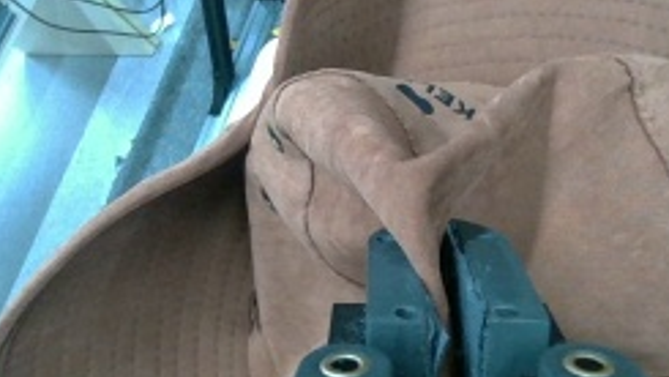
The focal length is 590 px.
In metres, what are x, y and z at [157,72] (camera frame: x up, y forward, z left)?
(0.305, 1.637, 0.467)

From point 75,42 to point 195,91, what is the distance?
46.5 centimetres

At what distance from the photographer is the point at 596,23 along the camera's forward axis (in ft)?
0.629

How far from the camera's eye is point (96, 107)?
168.5 centimetres

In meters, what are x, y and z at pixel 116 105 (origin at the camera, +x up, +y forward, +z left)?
(0.220, 1.656, 0.583)

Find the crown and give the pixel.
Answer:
(435, 102)

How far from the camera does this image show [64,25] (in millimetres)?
1526

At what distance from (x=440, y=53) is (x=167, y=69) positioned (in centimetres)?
151.3

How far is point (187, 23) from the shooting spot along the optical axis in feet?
5.458

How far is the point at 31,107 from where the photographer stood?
1.820m

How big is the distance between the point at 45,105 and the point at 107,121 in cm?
28.9

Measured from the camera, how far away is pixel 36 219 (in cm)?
160.2

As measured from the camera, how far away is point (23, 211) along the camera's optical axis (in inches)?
64.48

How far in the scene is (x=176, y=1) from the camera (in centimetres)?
170.9
